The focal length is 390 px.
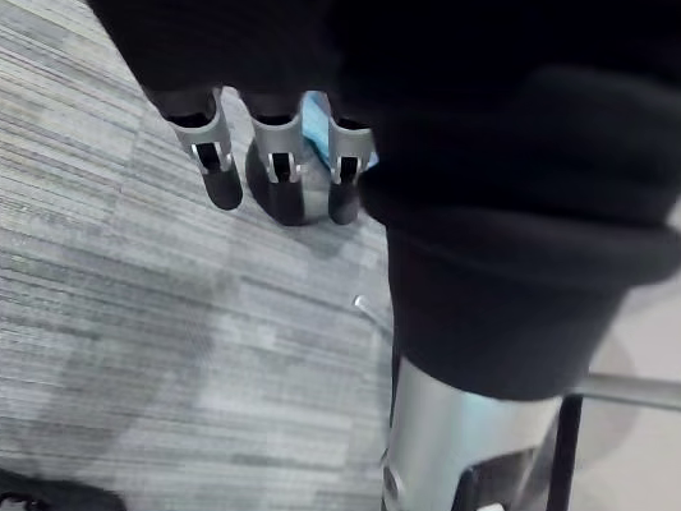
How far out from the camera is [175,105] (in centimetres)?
10.9

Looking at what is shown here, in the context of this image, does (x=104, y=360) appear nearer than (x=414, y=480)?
No

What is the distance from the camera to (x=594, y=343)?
6.2 cm

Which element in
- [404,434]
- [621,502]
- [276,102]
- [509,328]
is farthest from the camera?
[621,502]

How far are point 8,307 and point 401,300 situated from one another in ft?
1.893

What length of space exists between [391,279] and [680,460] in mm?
1086

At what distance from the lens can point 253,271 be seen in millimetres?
596

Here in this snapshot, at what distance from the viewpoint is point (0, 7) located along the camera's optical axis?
507 millimetres

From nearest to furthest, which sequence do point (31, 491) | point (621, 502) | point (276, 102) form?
point (276, 102) < point (31, 491) < point (621, 502)

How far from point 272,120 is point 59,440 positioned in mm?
545

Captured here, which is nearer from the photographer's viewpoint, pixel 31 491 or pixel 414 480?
pixel 414 480

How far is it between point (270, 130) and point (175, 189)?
0.459m

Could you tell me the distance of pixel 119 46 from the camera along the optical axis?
0.081m

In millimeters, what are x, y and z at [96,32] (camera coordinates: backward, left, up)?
(-548, 325, 296)

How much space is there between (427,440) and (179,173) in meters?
0.574

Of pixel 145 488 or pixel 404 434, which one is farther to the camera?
pixel 145 488

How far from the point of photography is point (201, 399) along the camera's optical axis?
0.551 metres

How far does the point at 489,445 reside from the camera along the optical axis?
6.1 cm

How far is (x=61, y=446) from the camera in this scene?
0.484 meters

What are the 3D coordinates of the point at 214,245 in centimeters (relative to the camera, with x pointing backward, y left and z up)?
(-57.5, 18.5, 1.3)

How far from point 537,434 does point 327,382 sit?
598 millimetres

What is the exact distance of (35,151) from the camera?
0.501m

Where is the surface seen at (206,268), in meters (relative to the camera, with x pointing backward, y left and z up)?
(-0.568, 0.194, -0.020)
